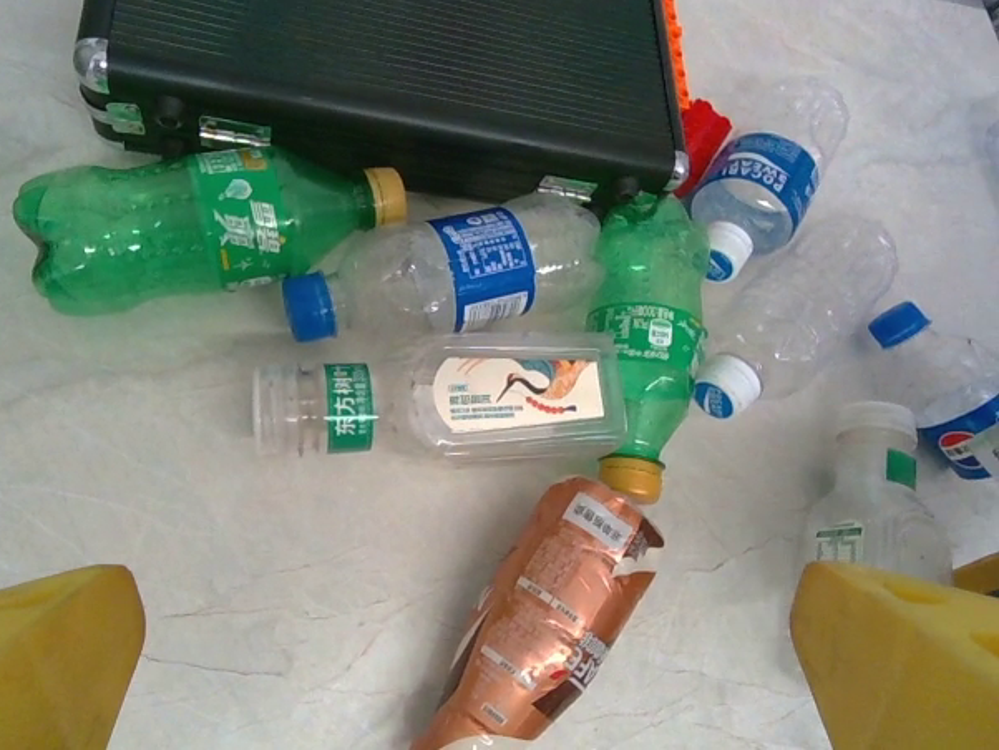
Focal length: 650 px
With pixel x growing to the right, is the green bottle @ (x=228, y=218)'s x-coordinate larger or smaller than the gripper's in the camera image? smaller
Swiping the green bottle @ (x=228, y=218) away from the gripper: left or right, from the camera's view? left
